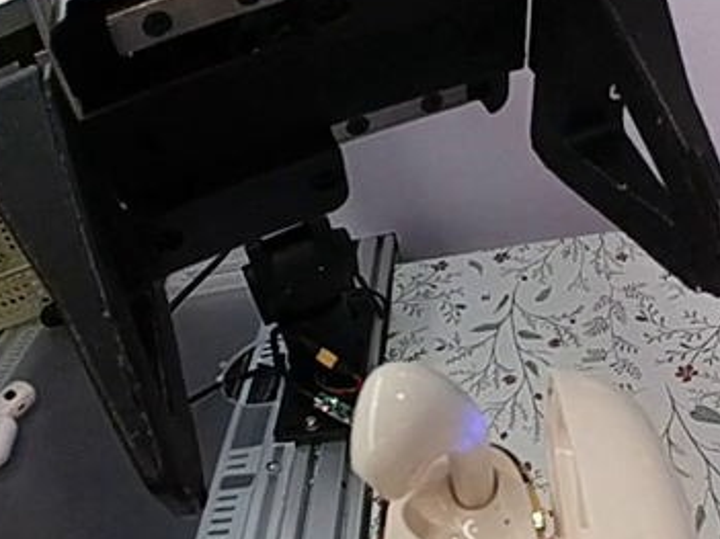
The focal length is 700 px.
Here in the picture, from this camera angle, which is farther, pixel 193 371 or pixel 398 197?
pixel 398 197

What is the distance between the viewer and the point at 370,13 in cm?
13.4

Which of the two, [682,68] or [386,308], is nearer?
[682,68]

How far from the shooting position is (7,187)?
10.5cm

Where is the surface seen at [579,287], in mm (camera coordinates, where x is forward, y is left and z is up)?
(631, -204, -16)

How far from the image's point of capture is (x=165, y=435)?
96mm

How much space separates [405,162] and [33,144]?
66.7 centimetres

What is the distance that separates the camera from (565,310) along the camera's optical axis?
1.989 feet

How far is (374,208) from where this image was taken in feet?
2.607

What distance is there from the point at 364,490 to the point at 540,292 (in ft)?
0.866

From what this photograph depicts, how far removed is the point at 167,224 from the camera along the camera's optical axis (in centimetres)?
15.5

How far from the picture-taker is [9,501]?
0.577m

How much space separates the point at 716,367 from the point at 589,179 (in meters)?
0.422

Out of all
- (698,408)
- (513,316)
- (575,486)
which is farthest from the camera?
(513,316)

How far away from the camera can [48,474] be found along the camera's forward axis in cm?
59.6

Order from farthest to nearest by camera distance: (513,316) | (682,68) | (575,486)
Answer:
1. (513,316)
2. (682,68)
3. (575,486)

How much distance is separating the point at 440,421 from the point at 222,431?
0.523 metres

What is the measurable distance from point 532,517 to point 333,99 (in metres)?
0.106

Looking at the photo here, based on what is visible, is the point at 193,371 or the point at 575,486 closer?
the point at 575,486

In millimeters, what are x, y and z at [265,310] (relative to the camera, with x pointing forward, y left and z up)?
(558, 76, -32)

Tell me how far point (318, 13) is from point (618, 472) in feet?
0.333

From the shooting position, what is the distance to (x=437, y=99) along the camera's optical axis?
0.171 metres

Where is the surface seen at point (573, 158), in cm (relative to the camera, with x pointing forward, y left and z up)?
(15.6, -4.9, 2.6)
